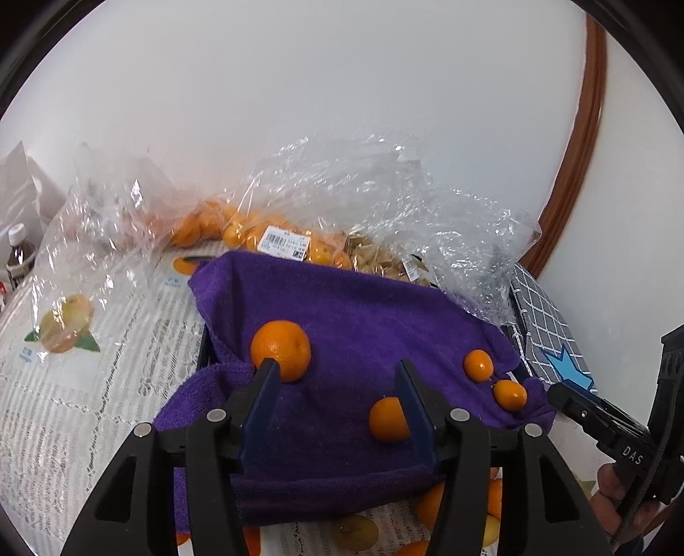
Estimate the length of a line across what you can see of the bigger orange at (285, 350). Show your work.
Physical span ≈ 4.2 cm
Edge pixels: (255, 334), (309, 363)
Span in pixels = √((309 - 255)² + (363 - 334)²) = 61 px
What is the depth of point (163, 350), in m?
0.164
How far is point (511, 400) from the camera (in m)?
0.213
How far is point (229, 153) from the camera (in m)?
0.322
